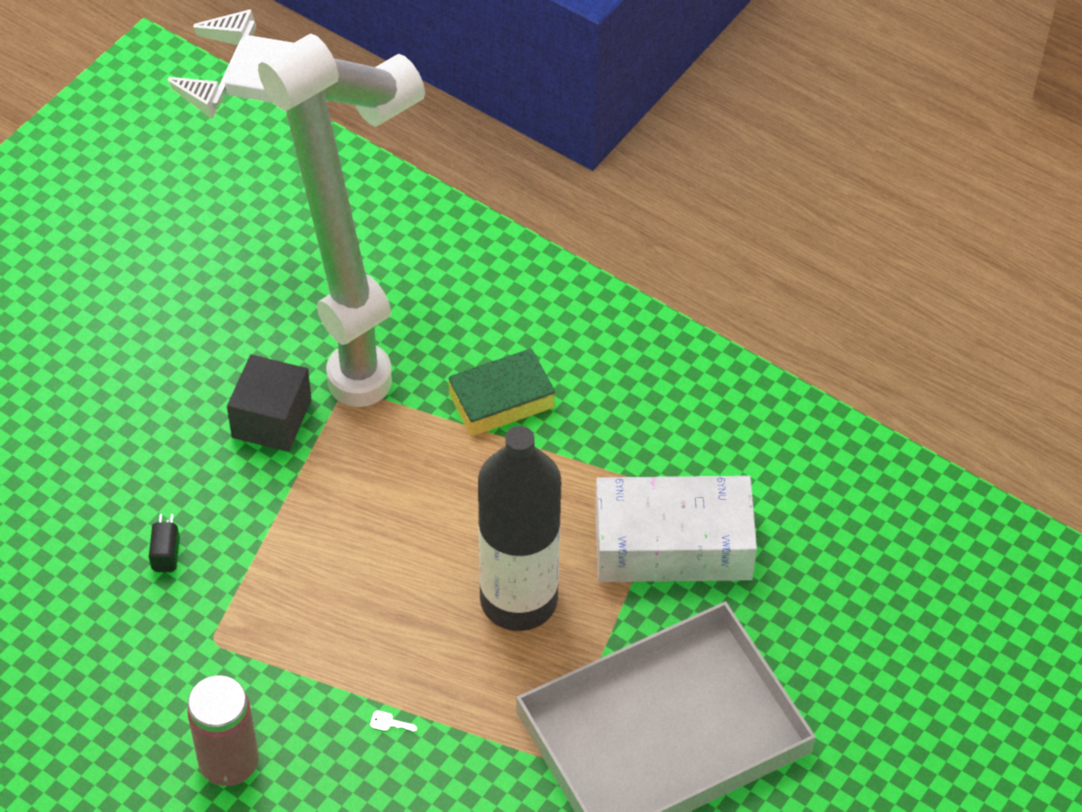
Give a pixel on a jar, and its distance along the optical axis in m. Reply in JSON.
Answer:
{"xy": [223, 730], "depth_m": 2.526}

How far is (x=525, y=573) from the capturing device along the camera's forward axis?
2643mm

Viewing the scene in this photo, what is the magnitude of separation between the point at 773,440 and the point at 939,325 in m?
1.324

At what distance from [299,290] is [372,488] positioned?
0.311 metres

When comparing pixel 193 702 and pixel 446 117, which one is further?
pixel 446 117

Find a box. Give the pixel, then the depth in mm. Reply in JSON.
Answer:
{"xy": [269, 402], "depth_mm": 2841}

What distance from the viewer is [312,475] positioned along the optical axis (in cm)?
286.0

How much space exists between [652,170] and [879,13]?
58.4 centimetres

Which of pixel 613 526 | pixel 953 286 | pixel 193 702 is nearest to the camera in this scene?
pixel 193 702

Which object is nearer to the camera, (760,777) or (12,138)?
(760,777)

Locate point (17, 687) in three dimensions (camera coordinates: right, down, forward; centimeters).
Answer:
(-57.3, 30.7, 269.3)

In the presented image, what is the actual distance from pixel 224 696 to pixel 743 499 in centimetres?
63.1

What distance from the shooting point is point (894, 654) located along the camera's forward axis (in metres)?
2.729

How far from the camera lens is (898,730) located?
2673 millimetres

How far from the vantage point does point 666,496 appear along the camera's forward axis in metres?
2.769

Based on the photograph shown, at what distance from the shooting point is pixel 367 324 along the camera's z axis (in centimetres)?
280.9

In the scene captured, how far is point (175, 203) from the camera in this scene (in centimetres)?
310.2

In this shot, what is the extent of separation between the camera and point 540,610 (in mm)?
2718

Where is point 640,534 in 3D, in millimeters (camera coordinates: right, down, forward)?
(111, 143, 2739)
